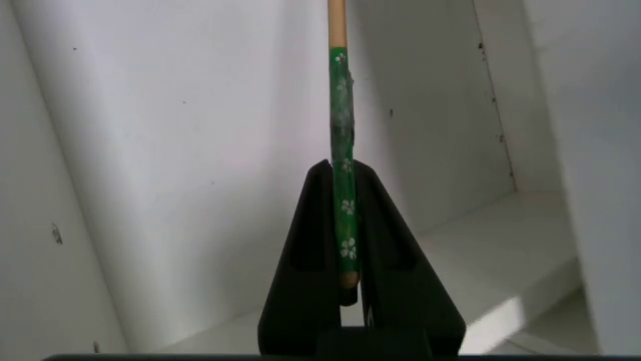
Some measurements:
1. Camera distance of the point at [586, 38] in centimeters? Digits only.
11.7
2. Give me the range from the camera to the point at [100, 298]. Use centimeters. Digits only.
21.0
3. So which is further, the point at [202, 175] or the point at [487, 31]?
point at [487, 31]
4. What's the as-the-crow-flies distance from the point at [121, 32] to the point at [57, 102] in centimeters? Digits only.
6.3
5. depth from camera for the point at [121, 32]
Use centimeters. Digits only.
21.7
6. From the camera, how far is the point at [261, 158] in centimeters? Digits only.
24.9
